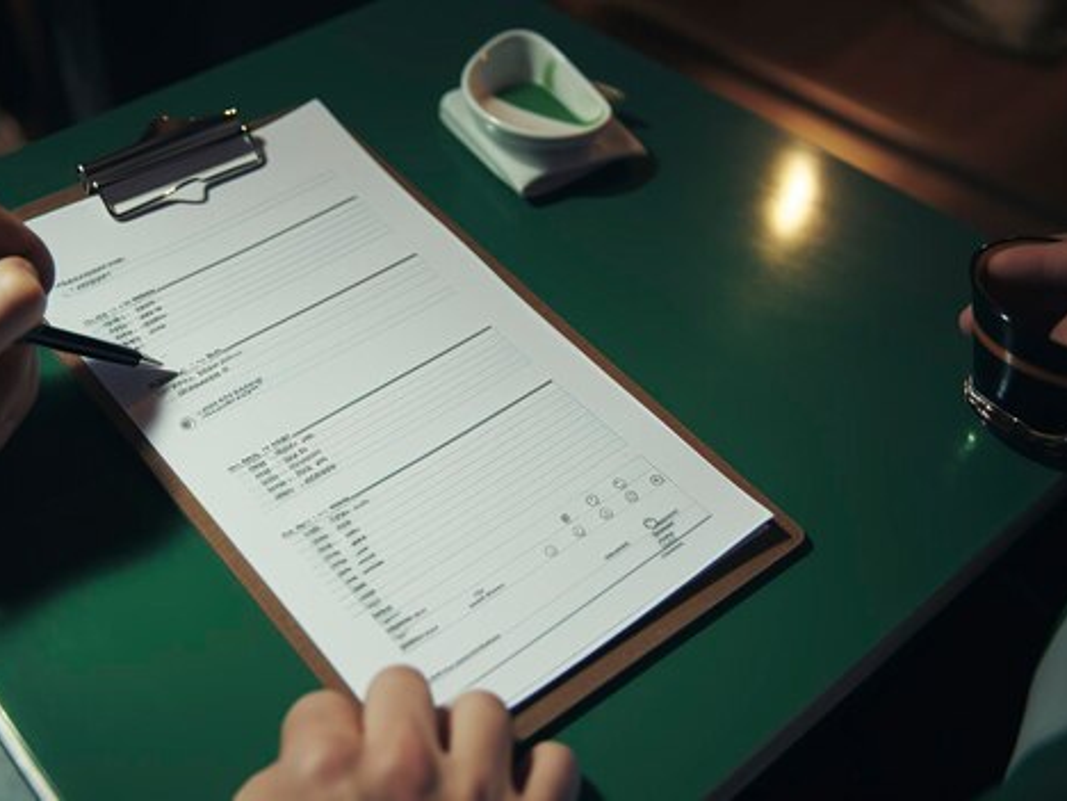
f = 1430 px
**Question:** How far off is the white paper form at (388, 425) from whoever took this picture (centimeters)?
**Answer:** The camera is 55.9 centimeters from the white paper form at (388, 425).

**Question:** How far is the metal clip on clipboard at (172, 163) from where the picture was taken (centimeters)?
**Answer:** Somewhere near 64.2 centimeters.

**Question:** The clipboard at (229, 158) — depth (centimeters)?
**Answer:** Around 64.9 centimeters.

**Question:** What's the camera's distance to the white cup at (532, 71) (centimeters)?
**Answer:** It's 68.1 centimeters away.

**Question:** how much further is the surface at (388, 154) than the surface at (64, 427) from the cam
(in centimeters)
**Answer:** That's about 10.3 centimeters.

